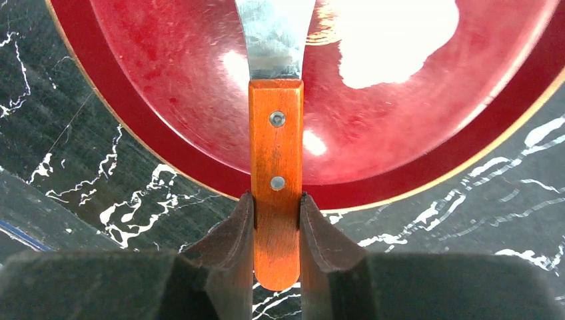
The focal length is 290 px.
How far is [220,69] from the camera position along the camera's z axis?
0.639 feet

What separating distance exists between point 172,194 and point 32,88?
0.128 m

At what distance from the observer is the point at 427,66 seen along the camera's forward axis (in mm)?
187

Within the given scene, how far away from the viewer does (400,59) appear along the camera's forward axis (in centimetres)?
18.5

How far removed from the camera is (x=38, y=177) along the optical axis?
0.819 feet

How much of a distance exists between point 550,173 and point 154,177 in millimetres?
317

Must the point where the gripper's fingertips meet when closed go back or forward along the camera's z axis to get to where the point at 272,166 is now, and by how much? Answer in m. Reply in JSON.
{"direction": "back", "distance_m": 0.022}

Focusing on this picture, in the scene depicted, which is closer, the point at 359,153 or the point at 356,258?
the point at 356,258

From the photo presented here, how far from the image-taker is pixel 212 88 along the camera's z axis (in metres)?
0.201

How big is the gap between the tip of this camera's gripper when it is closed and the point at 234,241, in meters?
0.065

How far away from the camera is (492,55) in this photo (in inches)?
7.14

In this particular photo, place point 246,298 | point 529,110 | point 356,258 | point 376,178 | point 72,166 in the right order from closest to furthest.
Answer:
point 356,258, point 246,298, point 529,110, point 376,178, point 72,166

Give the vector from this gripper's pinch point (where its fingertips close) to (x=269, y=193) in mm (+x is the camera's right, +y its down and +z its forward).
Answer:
(2, -4, -17)

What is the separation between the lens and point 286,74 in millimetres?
119

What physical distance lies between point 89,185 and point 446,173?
0.288 m

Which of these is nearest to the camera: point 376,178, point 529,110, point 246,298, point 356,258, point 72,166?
point 356,258

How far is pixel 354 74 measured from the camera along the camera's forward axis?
0.624 feet

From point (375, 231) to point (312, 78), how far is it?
0.489ft

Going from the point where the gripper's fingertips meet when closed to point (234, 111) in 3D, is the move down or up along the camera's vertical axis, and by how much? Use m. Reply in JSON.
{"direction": "up", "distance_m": 0.055}

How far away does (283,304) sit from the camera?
0.314 m

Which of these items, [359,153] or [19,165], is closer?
[359,153]

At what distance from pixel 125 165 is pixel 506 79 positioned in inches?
11.27

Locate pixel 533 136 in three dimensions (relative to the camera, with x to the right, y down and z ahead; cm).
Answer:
(18.4, -2.0, 21.0)

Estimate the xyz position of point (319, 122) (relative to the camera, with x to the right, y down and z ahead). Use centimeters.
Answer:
(2.6, -2.9, 20.9)

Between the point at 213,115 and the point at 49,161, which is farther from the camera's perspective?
the point at 49,161

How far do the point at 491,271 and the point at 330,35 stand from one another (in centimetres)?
17.5

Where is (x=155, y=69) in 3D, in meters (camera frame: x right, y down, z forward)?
(-0.087, -0.064, 0.197)
